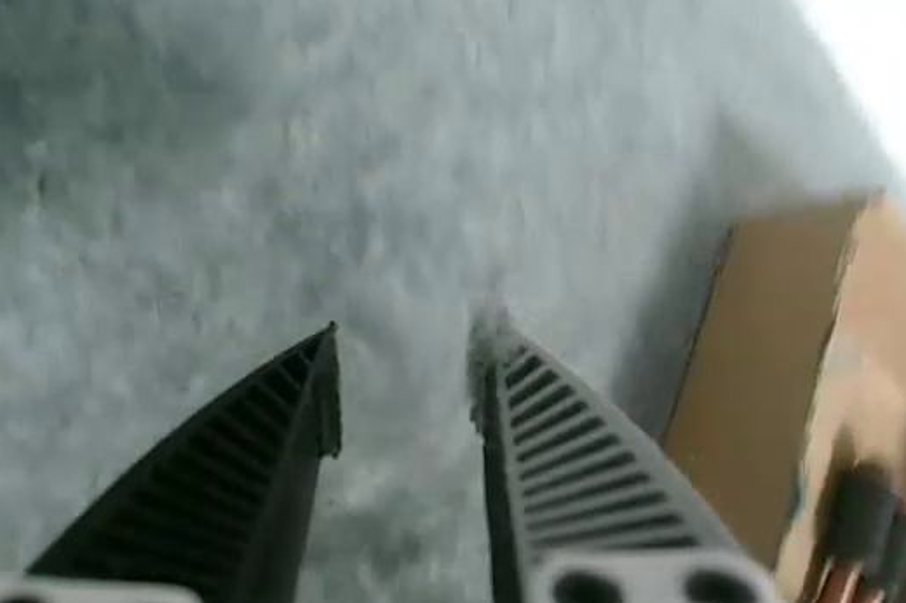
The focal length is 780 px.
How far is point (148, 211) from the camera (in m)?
0.184
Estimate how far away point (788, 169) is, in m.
0.344
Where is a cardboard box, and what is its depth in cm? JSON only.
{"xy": [816, 358], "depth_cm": 24.0}
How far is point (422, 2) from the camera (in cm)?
24.5
